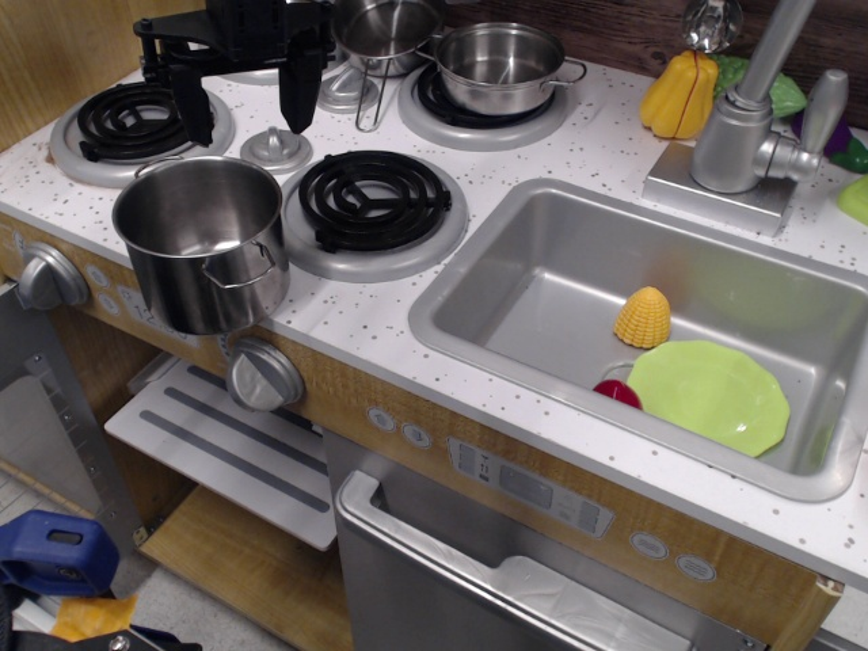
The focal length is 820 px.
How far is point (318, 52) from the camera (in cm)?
43.5
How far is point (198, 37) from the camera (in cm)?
40.0
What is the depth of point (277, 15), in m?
0.389
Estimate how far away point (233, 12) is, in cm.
37.9
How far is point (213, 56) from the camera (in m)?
0.423
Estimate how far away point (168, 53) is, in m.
0.410
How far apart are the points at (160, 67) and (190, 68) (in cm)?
1.6
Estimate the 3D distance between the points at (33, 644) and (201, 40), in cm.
27.8
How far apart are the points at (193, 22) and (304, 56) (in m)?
0.057
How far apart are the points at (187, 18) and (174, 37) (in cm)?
1.8
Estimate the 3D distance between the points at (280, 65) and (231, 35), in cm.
5.6
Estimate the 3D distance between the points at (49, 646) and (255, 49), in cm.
27.3
